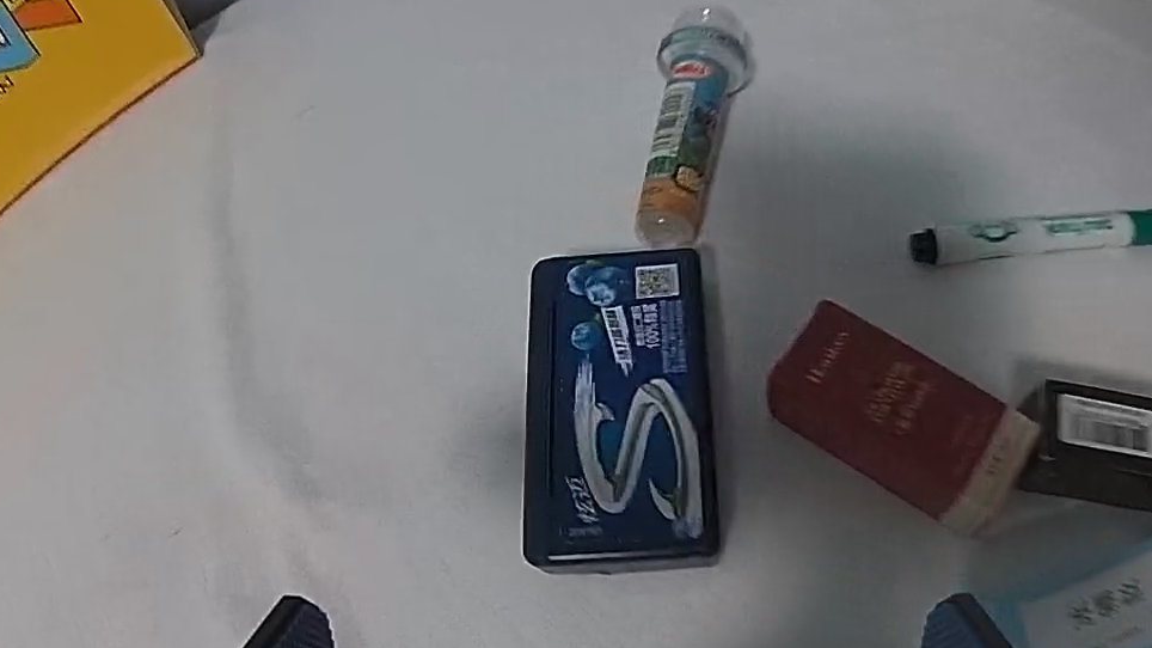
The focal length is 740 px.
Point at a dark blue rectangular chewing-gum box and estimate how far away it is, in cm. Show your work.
Location: (622, 471)
Endpoints: (526, 417), (710, 404)
Apparent size = √((710 - 526)² + (417 - 404)²) = 184 px
Physical size ≈ 4.8 cm
Depth = focal length · physical size / apparent size = 740 · 4.8 / 184 = 19.3 cm
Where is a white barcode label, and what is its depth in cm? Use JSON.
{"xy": [1092, 423], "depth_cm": 16.3}
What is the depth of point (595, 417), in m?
0.19
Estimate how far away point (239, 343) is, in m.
0.24
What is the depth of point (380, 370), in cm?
22.8
